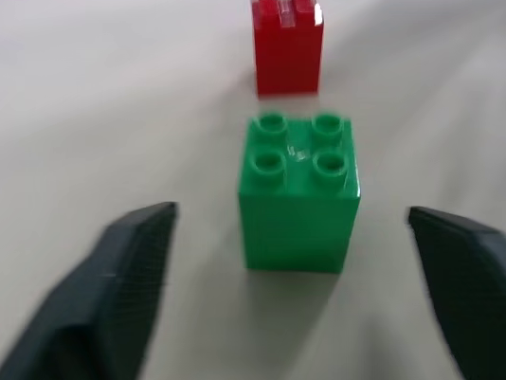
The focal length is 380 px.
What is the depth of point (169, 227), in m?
0.094
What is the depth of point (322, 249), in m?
0.109
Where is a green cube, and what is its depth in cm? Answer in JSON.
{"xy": [299, 197], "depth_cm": 9.5}
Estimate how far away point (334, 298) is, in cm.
11.1
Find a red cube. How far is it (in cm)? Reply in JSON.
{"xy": [289, 43], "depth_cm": 17.0}
